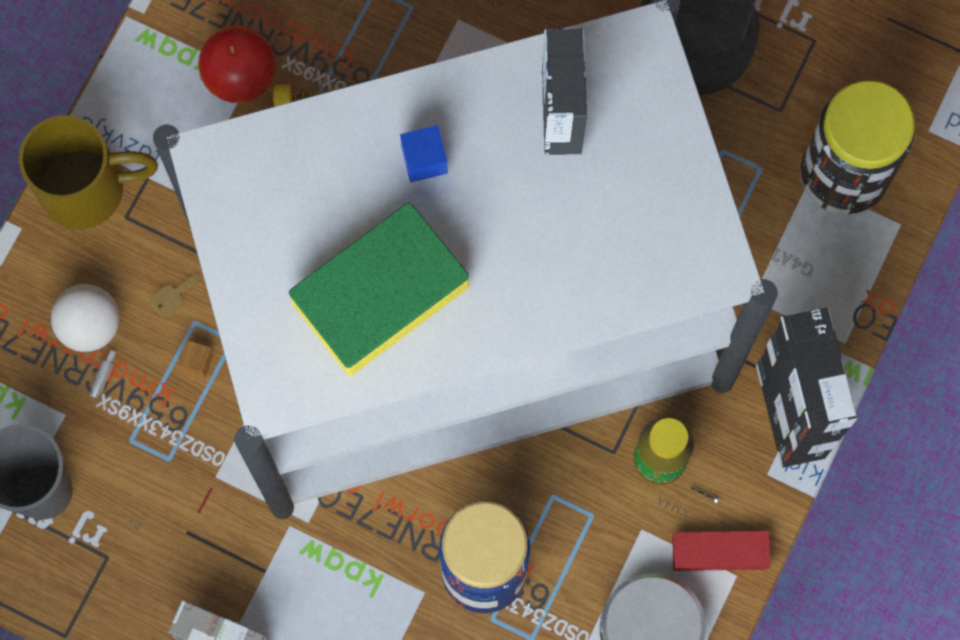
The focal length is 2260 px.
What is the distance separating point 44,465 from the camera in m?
1.893

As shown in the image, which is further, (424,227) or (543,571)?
(543,571)

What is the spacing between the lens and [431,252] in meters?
1.609

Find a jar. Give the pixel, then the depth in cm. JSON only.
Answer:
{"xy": [857, 147], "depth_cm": 182.3}

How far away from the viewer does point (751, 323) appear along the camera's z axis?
1684 mm

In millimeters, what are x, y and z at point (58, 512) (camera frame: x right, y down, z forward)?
(-349, 160, 1875)

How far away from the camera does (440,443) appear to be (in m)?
1.887

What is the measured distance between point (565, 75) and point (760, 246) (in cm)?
41.7

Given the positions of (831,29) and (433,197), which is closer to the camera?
(433,197)

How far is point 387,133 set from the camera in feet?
5.458

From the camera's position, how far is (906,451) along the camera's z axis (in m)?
2.716

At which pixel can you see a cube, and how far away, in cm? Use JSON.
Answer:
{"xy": [424, 153], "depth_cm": 163.0}

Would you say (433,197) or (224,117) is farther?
(224,117)

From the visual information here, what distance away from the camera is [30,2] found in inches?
112.51

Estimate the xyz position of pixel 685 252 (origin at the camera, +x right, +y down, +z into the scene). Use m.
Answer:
(0.149, -0.049, 1.641)

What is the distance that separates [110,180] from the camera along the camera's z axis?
1.900 metres

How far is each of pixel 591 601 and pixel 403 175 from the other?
42.7 cm

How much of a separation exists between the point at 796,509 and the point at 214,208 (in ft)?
1.868

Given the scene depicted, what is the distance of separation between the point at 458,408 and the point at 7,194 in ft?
3.959
